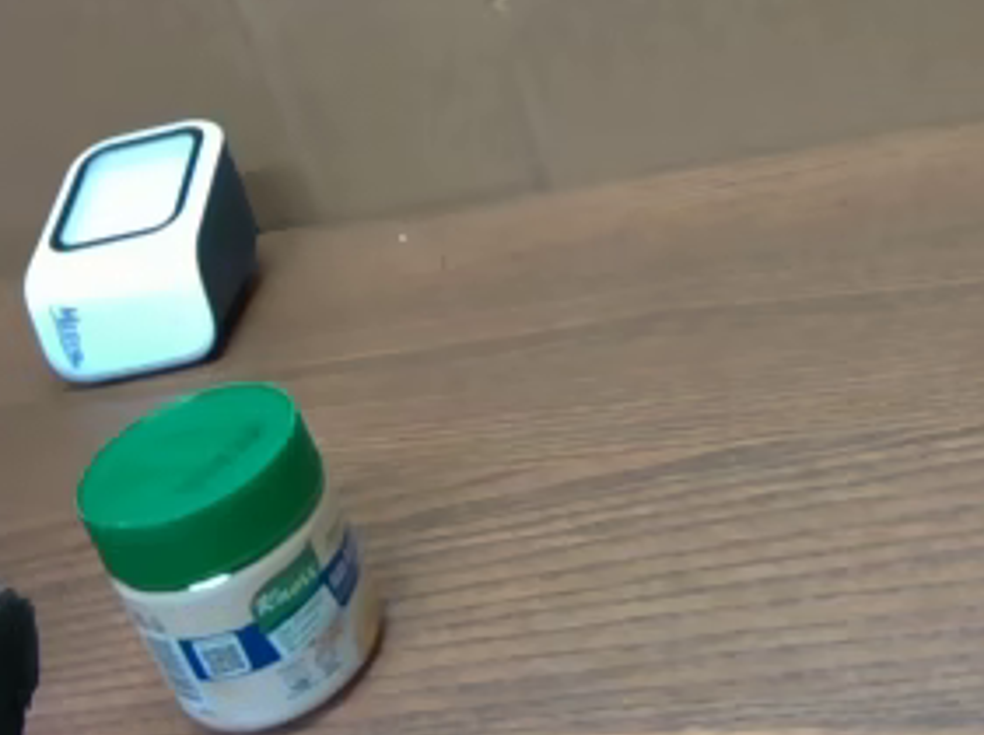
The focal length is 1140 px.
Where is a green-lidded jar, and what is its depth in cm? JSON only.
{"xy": [215, 523], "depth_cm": 30.3}
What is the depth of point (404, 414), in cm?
47.8
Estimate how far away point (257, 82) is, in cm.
65.7
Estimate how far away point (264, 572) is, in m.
0.312
